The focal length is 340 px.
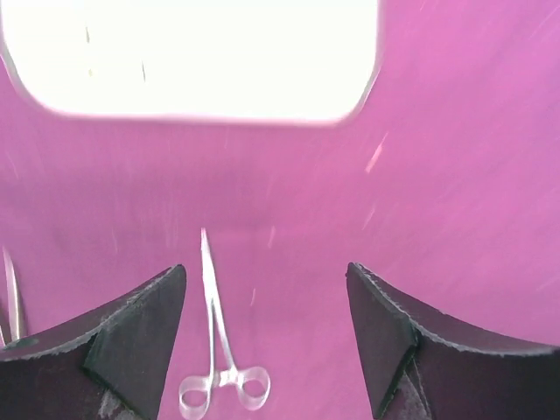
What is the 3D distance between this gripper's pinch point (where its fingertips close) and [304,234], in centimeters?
12.2

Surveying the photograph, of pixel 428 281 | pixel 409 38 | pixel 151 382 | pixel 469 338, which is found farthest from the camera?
pixel 428 281

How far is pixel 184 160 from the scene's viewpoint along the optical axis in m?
0.249

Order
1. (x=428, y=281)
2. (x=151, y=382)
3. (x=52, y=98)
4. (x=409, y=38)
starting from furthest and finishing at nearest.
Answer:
(x=428, y=281) > (x=409, y=38) > (x=52, y=98) > (x=151, y=382)

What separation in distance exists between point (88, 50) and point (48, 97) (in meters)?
0.042

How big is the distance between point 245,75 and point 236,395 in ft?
0.813

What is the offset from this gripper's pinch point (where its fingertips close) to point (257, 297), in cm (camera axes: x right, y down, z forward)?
(-1.4, 4.1, 11.8)

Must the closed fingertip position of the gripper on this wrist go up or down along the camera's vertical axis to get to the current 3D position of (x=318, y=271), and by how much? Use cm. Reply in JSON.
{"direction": "down", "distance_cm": 2.3}

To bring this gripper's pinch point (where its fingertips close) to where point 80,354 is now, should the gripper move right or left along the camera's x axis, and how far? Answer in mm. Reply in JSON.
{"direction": "left", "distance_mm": 34}

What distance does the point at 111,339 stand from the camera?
0.271ft

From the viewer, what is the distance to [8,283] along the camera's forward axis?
0.238m

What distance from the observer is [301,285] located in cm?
27.2

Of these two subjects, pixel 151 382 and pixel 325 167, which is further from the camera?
pixel 325 167

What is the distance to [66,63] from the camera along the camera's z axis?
0.229 m

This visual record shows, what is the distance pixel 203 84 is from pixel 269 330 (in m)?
0.193

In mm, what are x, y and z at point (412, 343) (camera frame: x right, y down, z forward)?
(29, 30, 78)

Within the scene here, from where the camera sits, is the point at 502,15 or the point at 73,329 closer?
the point at 73,329

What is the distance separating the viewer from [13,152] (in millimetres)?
231

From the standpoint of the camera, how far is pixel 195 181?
0.824 feet

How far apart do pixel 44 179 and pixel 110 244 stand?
0.206 ft

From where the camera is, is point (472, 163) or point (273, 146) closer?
point (273, 146)

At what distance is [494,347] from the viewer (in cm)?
6.1

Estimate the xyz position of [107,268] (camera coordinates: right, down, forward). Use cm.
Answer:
(-13.1, 4.0, 24.7)

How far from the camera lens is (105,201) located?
9.56 inches

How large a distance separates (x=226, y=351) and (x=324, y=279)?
0.096m

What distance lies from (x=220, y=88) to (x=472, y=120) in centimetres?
20.6

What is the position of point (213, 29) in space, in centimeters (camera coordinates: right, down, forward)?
(-5.1, -13.1, 24.2)
